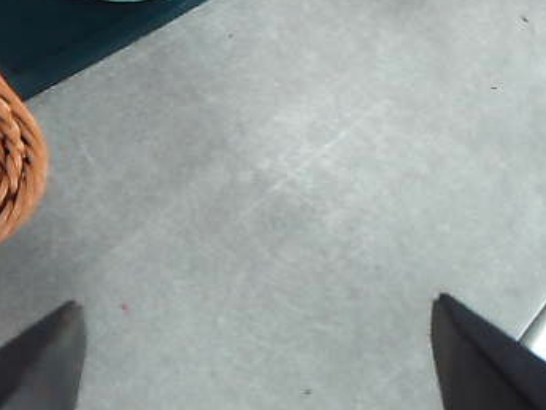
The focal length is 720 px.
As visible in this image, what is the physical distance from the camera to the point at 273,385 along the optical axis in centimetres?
33.4

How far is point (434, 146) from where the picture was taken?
423 mm

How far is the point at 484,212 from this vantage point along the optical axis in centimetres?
42.1

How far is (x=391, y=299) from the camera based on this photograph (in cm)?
37.5

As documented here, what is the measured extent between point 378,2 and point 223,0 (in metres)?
0.107

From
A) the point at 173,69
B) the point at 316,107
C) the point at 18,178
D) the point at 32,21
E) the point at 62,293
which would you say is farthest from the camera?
the point at 316,107

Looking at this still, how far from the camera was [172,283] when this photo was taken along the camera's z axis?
1.082 ft

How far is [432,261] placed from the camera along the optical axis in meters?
0.394

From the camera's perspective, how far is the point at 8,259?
30.4 centimetres

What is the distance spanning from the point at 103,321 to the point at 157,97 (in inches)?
4.53

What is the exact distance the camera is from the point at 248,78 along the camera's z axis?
0.387m

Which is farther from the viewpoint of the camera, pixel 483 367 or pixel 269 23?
pixel 269 23

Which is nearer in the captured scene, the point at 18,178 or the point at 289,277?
the point at 18,178

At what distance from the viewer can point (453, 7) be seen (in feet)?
1.555

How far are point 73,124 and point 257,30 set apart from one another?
12.3cm

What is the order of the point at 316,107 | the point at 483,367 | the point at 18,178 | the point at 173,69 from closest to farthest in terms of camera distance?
1. the point at 483,367
2. the point at 18,178
3. the point at 173,69
4. the point at 316,107

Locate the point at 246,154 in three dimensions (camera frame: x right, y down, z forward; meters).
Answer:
(-0.013, -0.026, 0.369)

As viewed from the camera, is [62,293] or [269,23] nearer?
[62,293]

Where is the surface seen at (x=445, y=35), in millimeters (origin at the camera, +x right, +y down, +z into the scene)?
(111, -109, 461)

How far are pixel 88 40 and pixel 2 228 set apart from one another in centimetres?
13.8

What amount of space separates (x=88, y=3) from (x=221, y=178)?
113mm

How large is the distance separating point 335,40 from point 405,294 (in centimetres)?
15.3

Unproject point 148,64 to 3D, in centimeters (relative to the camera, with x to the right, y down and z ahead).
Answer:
(-6.4, -7.2, 36.5)
